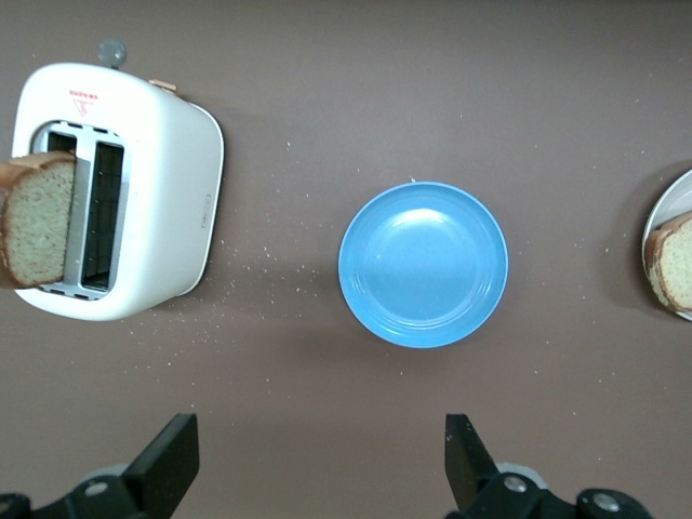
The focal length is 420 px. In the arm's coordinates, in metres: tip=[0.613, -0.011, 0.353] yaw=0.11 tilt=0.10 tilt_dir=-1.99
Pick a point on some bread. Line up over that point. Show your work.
Bread: pixel (37, 183)
Spot straight below the gripper: (355, 266)
Error right in the picture: about -0.233 m
Error up in the picture: about 0.101 m
Picture right, in the arm's axes = (cos(yaw), sin(yaw)) = (cos(0.11), sin(0.11)) = (0.994, 0.110)
Picture up, in the arm's axes = (-sin(yaw), cos(yaw)) = (-0.110, 0.994)
Move = error right * picture right + error up * picture up = -0.233 * (0.994, 0.110) + 0.101 * (-0.110, 0.994) = (-0.243, 0.075) m
Goal = tip + move = (0.613, -0.011) + (-0.243, 0.075) = (0.370, 0.064) m
Length of the move = sqrt((-0.243)^2 + 0.075^2) = 0.254 m
Lined up to begin with (within 0.02 m)? 0.254 >= 0.02, so no
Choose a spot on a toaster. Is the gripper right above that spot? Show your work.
Toaster: pixel (147, 148)
Spot straight below the gripper: (355, 266)
Error right in the picture: about -0.166 m
Error up in the picture: about 0.129 m
Picture right, in the arm's axes = (cos(yaw), sin(yaw)) = (cos(0.11), sin(0.11)) = (0.994, 0.110)
Picture up, in the arm's axes = (-sin(yaw), cos(yaw)) = (-0.110, 0.994)
Move = error right * picture right + error up * picture up = -0.166 * (0.994, 0.110) + 0.129 * (-0.110, 0.994) = (-0.179, 0.110) m
Goal = tip + move = (0.613, -0.011) + (-0.179, 0.110) = (0.434, 0.099) m
Length of the move = sqrt((-0.179)^2 + 0.110^2) = 0.210 m
Lined up (within 0.02 m)? 0.210 >= 0.02, so no
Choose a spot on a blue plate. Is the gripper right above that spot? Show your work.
Blue plate: pixel (424, 262)
Spot straight below the gripper: (355, 266)
Error right in the picture: about 0.084 m
Error up in the picture: about 0.003 m
Picture right, in the arm's axes = (cos(yaw), sin(yaw)) = (cos(0.11), sin(0.11)) = (0.994, 0.110)
Picture up, in the arm's axes = (-sin(yaw), cos(yaw)) = (-0.110, 0.994)
Move = error right * picture right + error up * picture up = 0.084 * (0.994, 0.110) + 0.003 * (-0.110, 0.994) = (0.083, 0.012) m
Goal = tip + move = (0.613, -0.011) + (0.083, 0.012) = (0.696, 0.001) m
Length of the move = sqrt(0.083^2 + 0.012^2) = 0.084 m
Lined up (within 0.02 m)? 0.084 >= 0.02, so no
